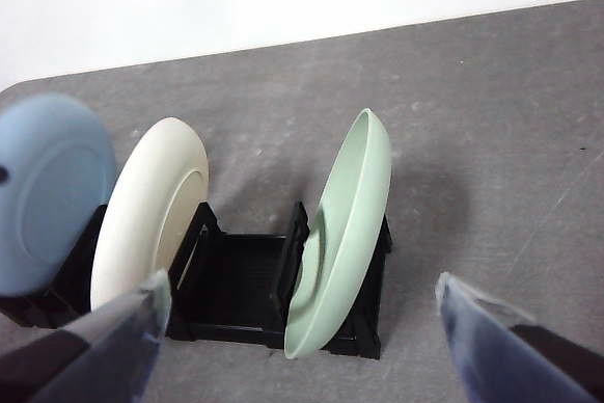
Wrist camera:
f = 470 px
Prompt: How far apart sideways are the gripper tips and the rack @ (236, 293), and in what direction? No need to be exact. Use a full sentence.
Response: Measured sideways from the fingers, the position of the rack is 69 millimetres left.

Prompt: What left-right shift would put the TCP in line with the blue plate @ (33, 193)? No need to be exact. Use a full sentence.
Response: The TCP must translate sideways to align with the blue plate, by 235 millimetres left.

Prompt: camera to the rack distance pls
No need to be exact. Use a full sentence.
Response: Looking through the camera, the rack is about 468 millimetres away.

Prompt: what's the forward distance to the blue plate from the fingertips along the gripper's axis
No need to be exact. Use a full sentence.
Response: The fingertips would draw even with the blue plate after a forward move of 266 millimetres.

